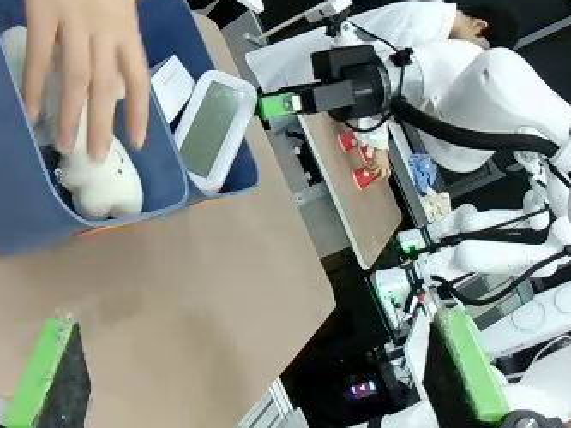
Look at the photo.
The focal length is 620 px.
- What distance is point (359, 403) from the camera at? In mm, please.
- roughly 2692 mm
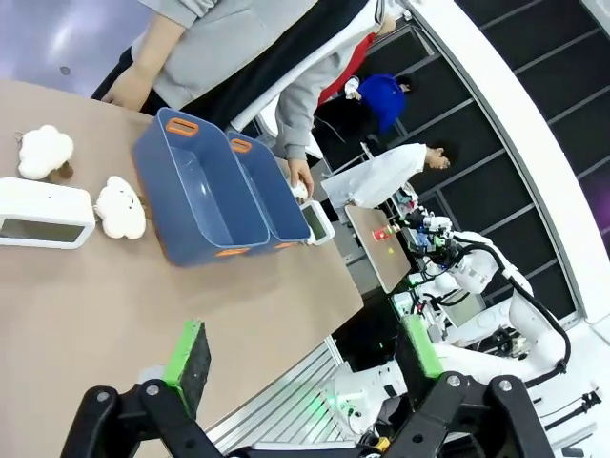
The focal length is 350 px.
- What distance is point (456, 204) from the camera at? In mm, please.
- roughly 4444 mm
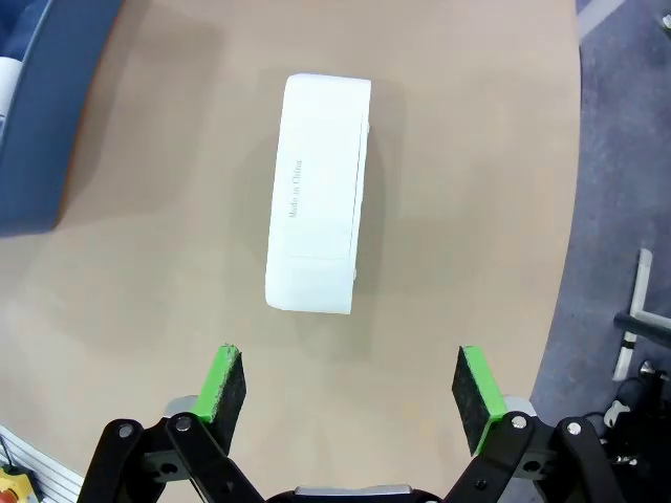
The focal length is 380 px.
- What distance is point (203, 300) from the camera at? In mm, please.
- roughly 274 mm
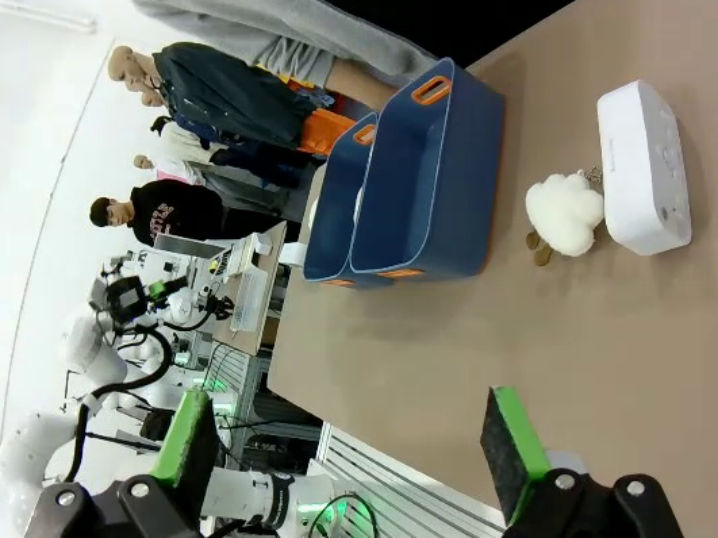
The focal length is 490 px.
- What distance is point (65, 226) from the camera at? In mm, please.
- roughly 3989 mm
